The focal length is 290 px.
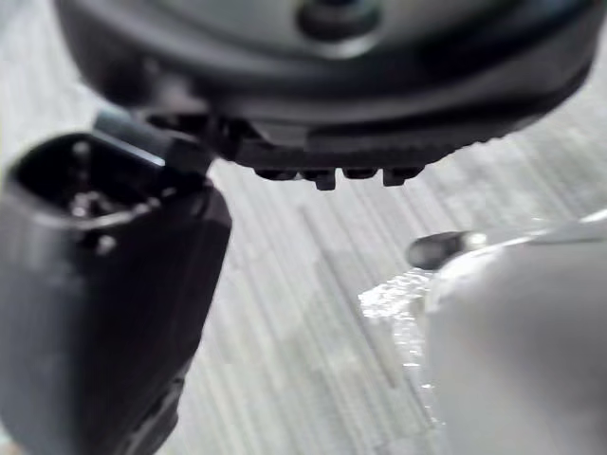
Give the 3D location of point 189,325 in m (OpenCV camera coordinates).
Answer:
(-0.029, 0.022, 0.069)

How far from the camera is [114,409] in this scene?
0.200ft

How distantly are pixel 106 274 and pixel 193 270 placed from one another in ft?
0.055

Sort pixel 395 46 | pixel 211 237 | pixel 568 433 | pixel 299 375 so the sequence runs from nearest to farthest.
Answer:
1. pixel 395 46
2. pixel 211 237
3. pixel 568 433
4. pixel 299 375

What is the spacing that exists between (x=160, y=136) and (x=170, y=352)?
0.049 meters

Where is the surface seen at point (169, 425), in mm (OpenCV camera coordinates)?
(-38, 52, 79)

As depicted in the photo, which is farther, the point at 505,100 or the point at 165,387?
the point at 165,387

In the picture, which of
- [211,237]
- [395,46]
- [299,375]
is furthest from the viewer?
[299,375]

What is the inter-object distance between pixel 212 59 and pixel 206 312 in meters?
0.056

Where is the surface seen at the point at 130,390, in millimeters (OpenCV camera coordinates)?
(-39, 34, 63)

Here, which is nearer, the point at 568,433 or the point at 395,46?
the point at 395,46

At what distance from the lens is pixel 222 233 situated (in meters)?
0.066

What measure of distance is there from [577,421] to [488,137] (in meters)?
0.156

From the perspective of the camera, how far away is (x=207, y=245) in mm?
63

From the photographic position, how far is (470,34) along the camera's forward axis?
0.039 metres

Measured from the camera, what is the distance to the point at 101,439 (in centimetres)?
6.0

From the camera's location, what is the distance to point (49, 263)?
0.043 metres

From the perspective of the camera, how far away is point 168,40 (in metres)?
0.041

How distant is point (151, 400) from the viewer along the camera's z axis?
7.0cm

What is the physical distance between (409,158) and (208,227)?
0.049 metres

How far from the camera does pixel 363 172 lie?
9.5 centimetres

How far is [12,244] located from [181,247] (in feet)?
0.080

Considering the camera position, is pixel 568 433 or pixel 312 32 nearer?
pixel 312 32
